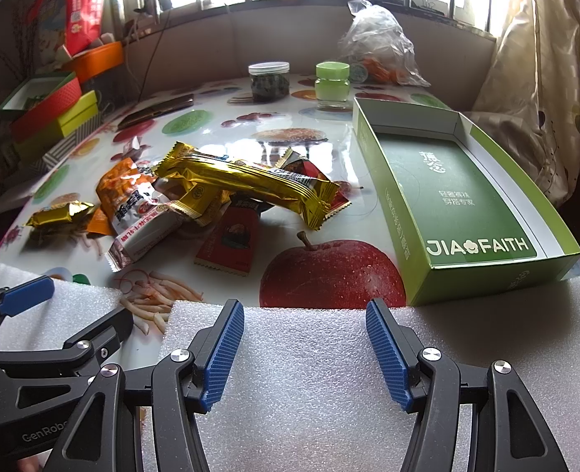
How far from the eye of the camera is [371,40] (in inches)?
15.69

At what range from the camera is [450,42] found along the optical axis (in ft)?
1.488

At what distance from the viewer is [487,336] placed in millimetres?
102

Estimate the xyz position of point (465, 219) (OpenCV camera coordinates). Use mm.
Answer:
(137, -14, 166)

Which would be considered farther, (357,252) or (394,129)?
(394,129)

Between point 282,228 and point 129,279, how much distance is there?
11.5cm

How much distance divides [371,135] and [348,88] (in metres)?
0.208

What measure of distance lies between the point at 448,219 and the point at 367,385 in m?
0.137

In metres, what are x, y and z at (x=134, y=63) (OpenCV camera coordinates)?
(-0.465, -0.505, 0.523)

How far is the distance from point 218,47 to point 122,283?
665mm

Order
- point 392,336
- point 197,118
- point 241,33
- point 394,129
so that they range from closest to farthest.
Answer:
point 392,336, point 394,129, point 197,118, point 241,33

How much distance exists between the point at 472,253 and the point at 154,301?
21.2 cm

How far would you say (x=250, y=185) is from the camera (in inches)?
6.30

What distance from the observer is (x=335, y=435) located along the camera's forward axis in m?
0.083

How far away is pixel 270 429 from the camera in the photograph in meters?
0.086

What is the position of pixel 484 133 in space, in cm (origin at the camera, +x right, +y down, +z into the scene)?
(21.6, -11.6, 20.8)

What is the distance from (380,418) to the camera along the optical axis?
3.35 inches

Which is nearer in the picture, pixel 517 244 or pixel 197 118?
pixel 517 244

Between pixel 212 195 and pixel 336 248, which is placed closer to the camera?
pixel 336 248

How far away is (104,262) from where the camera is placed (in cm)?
16.4

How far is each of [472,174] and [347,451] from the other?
261mm

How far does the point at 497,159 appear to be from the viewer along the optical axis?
19.4cm

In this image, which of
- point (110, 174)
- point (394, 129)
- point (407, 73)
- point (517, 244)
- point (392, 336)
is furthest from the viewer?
point (407, 73)
